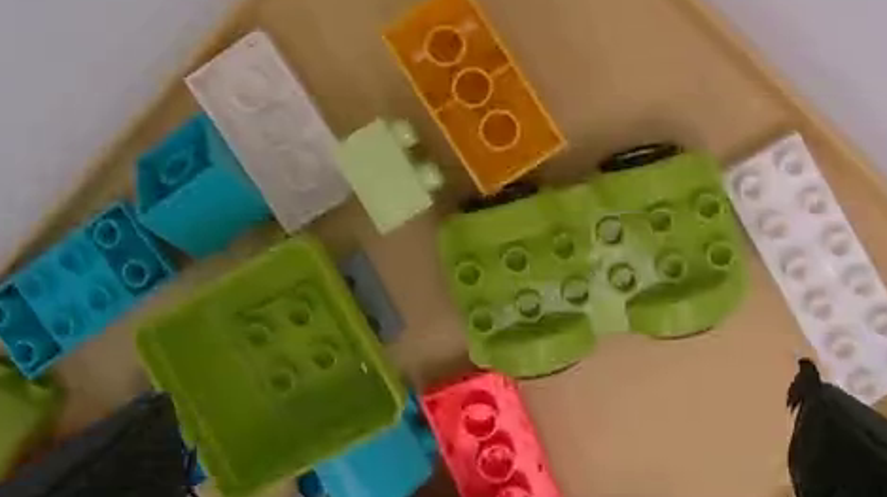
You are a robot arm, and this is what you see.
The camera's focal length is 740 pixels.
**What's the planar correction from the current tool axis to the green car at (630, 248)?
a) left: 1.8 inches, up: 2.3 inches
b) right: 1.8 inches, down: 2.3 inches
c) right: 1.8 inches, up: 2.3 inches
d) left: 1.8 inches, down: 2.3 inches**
b

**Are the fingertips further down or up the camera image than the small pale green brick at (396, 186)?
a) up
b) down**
b

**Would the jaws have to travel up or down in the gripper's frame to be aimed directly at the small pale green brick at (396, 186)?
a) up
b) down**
b

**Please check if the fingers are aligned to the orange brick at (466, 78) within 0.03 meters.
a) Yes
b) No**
a

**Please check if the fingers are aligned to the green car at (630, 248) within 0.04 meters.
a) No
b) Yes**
a

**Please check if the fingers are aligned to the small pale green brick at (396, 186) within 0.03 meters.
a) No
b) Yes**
a

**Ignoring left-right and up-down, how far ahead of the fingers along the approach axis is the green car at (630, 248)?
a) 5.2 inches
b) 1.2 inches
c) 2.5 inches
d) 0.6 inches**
a

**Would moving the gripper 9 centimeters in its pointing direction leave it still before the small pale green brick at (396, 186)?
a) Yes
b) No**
a

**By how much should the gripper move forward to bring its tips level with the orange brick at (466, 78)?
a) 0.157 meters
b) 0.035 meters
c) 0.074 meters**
a

